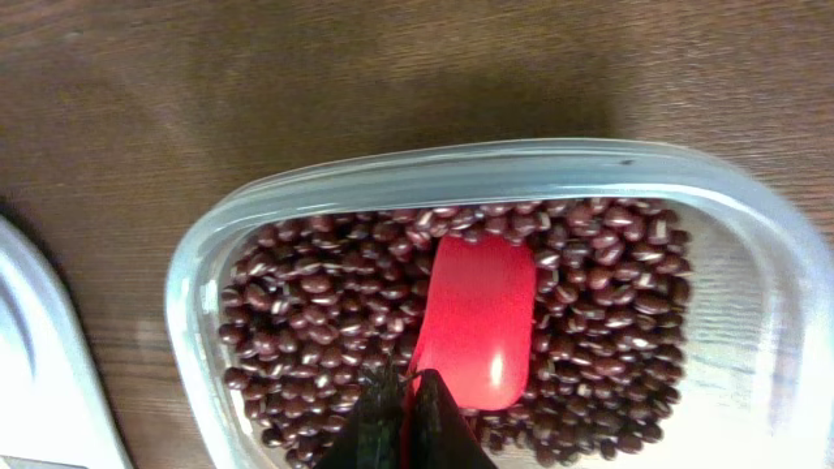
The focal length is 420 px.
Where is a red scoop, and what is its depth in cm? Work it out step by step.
Location: (473, 343)
Edges: (427, 310), (530, 333)
Size in pixels = sqrt((530 - 427)^2 + (333 - 310)^2) = 106 px
True size ≈ 3.1 cm
Depth = focal length * true size / size in pixels = 420 * 3.1 / 106 = 12.3 cm
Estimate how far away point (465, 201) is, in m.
0.095
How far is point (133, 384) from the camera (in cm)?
23.6
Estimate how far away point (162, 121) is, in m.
0.184
